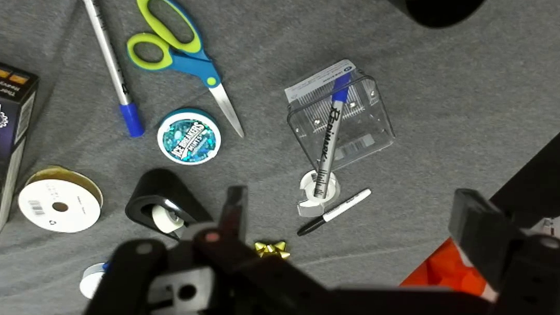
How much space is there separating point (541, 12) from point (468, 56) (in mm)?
94

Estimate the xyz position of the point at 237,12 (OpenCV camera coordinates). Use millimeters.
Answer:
(-46, -157, 414)

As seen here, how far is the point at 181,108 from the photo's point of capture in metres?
0.474

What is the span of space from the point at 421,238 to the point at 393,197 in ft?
0.446

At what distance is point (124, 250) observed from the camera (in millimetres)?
105

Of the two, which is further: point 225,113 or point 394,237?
point 394,237

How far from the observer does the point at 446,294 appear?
0.096 metres

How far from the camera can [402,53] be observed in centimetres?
47.1

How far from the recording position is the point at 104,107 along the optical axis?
46.0cm

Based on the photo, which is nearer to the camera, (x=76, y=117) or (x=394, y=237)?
(x=76, y=117)

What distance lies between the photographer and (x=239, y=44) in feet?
1.429

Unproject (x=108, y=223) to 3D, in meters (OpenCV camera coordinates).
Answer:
(-0.255, 0.098, 0.569)

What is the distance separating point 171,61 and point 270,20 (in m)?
0.119

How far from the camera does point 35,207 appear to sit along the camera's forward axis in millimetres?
512

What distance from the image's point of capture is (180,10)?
39.4cm

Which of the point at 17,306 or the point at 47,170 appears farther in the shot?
the point at 17,306

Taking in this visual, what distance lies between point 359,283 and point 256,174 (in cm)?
35.4
